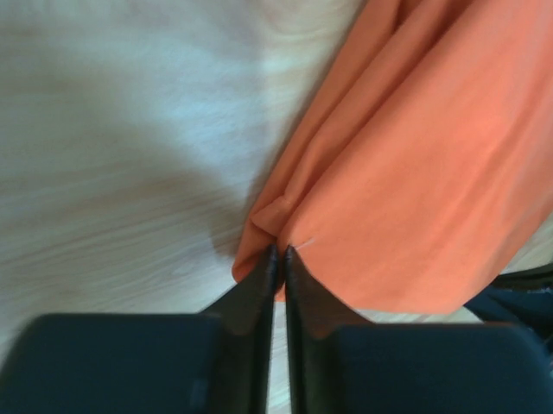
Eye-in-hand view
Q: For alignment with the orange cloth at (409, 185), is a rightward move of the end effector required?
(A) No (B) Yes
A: (B) Yes
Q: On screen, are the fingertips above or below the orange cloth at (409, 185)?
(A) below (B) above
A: (A) below
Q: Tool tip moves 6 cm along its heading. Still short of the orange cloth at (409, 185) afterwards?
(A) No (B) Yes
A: (A) No
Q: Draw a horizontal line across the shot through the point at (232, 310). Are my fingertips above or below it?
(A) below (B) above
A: (B) above
